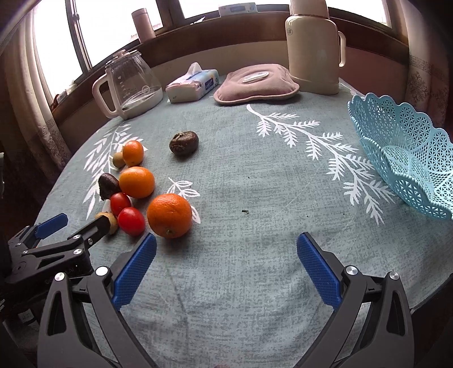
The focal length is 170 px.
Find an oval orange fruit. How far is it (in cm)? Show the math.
Location: (169, 214)
Opposite edges: (168, 193), (170, 238)
Size in the image = √((170 − 168)² + (238 − 193)²) = 45 px
Actual size ≈ 3.7 cm
Depth = focal length × actual size ÷ size in the image = 170 × 3.7 ÷ 45 = 14.0 cm
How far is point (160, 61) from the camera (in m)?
0.48
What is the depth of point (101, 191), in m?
0.18
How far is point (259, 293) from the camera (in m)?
0.10
